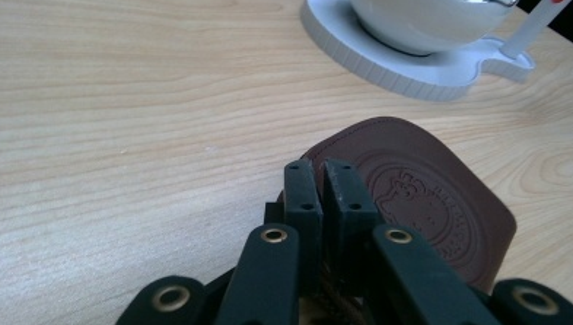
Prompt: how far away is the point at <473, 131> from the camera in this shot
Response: Approximately 23.8 cm

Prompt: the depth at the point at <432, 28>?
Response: Approximately 22.3 cm

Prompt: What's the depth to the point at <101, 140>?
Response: Approximately 14.0 cm

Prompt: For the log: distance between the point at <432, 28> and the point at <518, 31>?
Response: Approximately 16.2 cm

